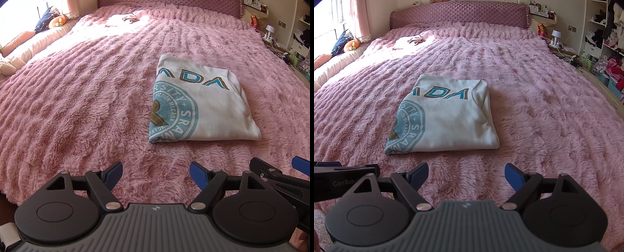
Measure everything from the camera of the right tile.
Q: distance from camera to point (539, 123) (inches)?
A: Approximately 13.3 inches.
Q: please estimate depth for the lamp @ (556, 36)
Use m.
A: About 1.105 metres from the camera.
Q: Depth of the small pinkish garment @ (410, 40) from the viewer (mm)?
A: Estimated at 1176 millimetres.
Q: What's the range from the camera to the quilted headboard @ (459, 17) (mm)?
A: Close to 1539 millimetres.
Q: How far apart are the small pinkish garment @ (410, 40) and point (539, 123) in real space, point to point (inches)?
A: Approximately 56.4 inches.
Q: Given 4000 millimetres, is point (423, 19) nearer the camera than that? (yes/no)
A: Yes
